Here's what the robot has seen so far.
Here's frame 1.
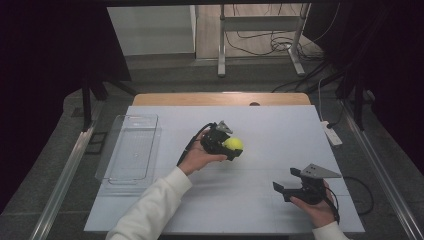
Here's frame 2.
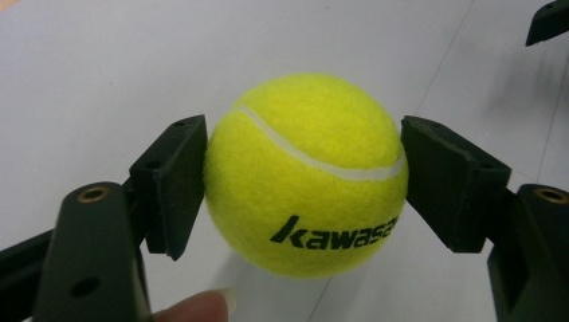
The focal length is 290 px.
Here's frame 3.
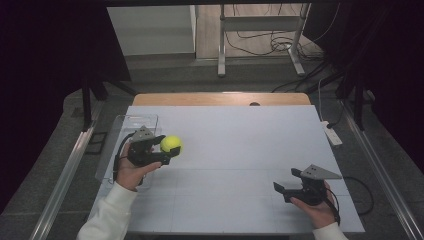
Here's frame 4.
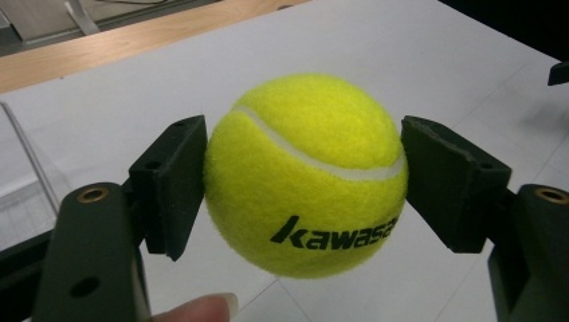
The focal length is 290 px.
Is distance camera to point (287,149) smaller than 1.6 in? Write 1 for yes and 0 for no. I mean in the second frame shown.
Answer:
0
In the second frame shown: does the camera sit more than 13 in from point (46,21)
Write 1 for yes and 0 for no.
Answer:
0
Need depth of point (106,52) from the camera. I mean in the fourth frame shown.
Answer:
Somewhere near 14.5 in.
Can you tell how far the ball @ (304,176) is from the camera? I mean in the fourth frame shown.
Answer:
It's about 2.5 in away.
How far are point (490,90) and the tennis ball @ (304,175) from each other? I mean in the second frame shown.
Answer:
About 9.5 in apart.
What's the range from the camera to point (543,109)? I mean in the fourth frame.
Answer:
Estimated at 14.8 in.
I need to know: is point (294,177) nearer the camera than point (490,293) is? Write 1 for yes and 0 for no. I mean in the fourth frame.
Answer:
1
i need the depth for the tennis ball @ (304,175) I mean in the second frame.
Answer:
Approximately 2.5 in.
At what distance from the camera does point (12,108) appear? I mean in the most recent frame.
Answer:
Roughly 10.7 in from the viewpoint.
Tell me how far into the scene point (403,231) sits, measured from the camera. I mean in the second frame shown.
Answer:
Approximately 6.9 in.
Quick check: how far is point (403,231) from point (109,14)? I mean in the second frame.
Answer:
I get 10.5 in.
